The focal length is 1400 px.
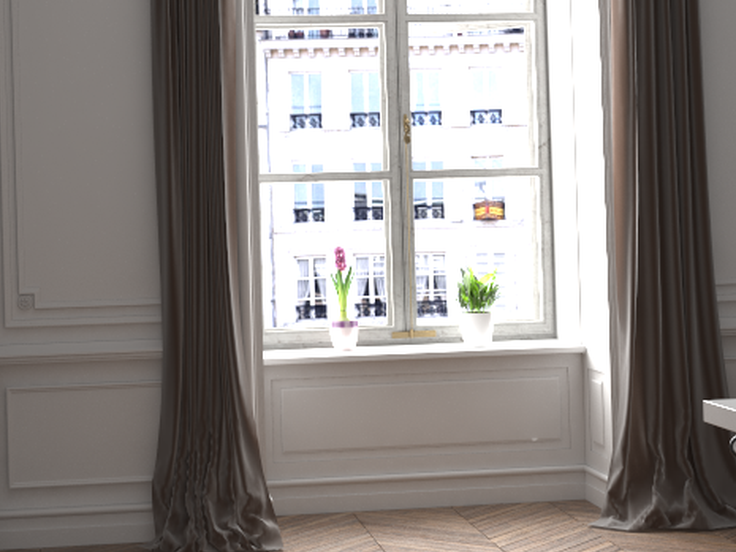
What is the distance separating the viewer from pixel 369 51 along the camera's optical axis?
9.40m

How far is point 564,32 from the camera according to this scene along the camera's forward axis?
6412 mm

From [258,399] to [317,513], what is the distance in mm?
710

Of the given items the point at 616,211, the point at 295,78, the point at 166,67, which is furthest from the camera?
the point at 295,78

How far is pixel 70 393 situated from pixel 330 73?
14.0 ft

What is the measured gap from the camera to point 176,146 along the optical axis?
5613mm

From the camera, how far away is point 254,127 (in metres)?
5.74

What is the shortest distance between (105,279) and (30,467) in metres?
0.81

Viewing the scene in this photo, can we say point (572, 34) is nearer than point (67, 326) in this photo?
No

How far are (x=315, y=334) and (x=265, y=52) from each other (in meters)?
3.32

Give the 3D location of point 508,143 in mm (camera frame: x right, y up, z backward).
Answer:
(947, 901, -9488)

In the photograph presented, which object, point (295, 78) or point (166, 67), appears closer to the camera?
point (166, 67)

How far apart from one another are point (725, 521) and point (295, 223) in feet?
13.9

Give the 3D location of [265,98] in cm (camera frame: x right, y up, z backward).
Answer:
(-69, 119, -928)

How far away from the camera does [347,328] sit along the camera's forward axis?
6296mm

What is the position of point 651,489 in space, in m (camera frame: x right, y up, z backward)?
(1.15, -0.87, -5.88)

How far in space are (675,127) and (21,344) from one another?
9.41ft

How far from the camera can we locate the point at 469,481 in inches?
248

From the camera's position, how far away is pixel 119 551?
5548 millimetres

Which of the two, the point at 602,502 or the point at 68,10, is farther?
the point at 602,502

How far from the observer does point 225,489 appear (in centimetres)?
560

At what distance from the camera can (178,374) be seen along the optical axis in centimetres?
559

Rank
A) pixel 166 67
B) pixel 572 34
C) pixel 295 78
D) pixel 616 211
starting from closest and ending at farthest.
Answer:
1. pixel 166 67
2. pixel 616 211
3. pixel 572 34
4. pixel 295 78
